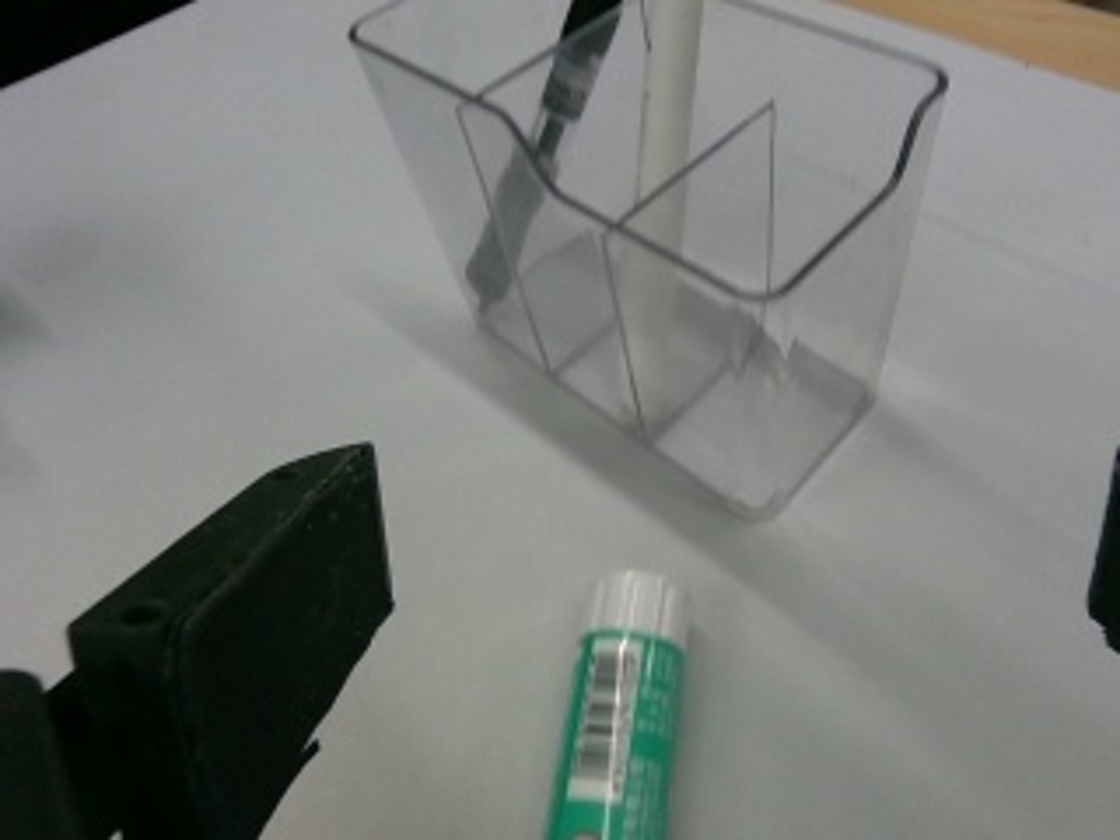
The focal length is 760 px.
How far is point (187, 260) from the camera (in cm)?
29.7
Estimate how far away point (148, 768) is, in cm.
5.8
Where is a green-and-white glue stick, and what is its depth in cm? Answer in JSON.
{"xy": [617, 719], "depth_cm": 15.7}
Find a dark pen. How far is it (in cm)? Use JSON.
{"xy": [530, 159], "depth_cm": 15.8}
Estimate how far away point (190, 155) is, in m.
0.341
